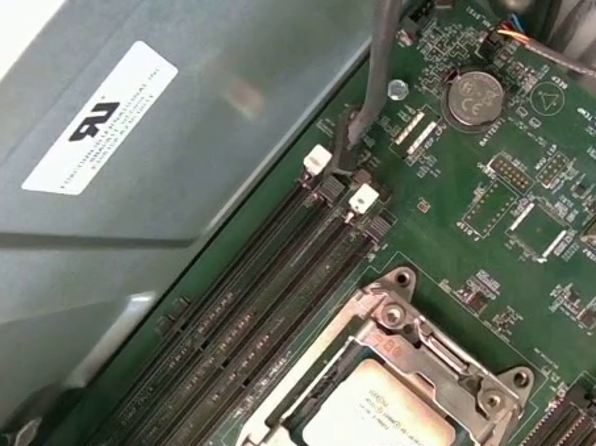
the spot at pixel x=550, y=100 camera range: 17 cm
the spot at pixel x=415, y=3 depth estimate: 18 cm
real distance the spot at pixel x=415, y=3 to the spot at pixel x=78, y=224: 13 cm
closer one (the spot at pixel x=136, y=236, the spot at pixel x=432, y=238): The spot at pixel x=136, y=236
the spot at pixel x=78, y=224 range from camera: 11 cm
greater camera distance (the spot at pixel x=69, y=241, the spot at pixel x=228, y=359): The spot at pixel x=228, y=359
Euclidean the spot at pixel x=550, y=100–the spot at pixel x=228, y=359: 14 cm
